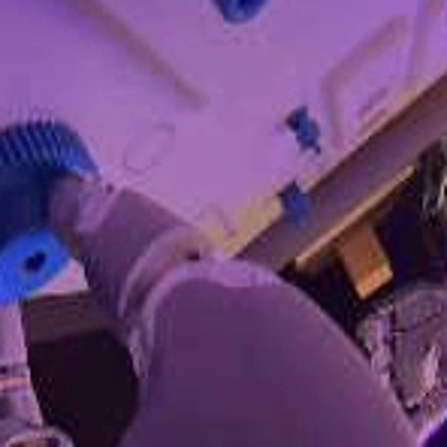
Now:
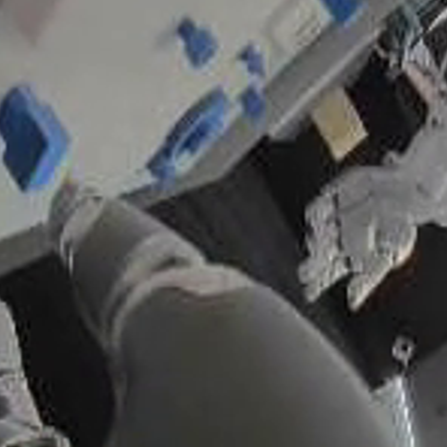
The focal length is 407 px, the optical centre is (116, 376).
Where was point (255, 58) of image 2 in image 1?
[309, 128]
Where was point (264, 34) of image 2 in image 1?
[322, 98]
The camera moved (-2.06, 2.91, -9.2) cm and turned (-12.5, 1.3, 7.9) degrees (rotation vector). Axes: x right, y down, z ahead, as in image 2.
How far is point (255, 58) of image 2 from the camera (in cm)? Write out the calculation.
In image 1: (309, 128)
Lens distortion: too large to triangulate
Depth by eye ≈ 24.6 cm
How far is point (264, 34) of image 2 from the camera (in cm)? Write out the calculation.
In image 1: (322, 98)
Lens distortion: too large to triangulate
Depth by eye ≈ 24.2 cm
